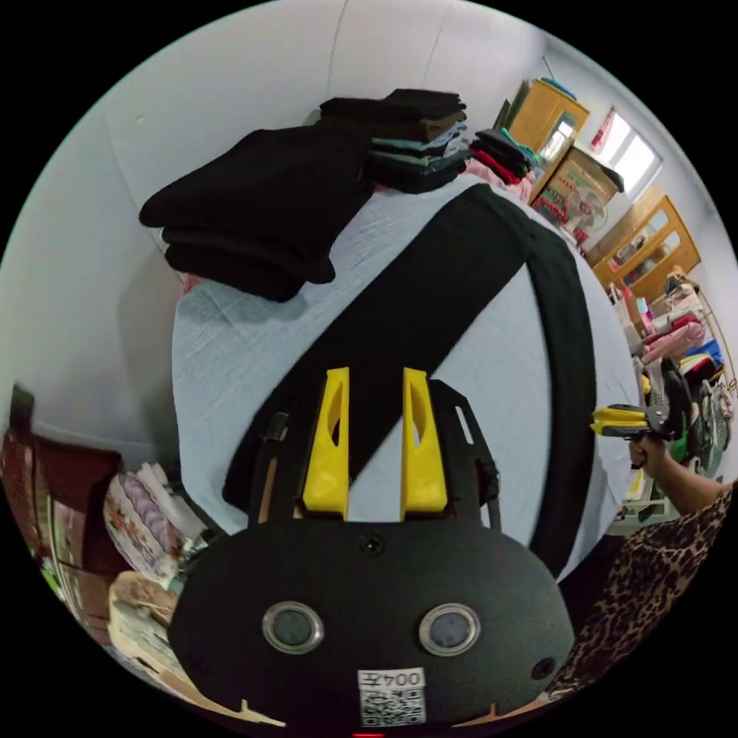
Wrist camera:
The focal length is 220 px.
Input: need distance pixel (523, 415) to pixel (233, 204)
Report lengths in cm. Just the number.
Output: 54.3
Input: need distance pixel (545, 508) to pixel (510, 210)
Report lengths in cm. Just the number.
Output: 91.2
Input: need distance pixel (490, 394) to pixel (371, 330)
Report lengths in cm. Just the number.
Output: 21.7
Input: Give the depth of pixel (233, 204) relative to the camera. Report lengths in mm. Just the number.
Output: 192
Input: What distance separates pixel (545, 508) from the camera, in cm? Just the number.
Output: 26.9
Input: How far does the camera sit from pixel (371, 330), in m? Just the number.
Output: 0.322
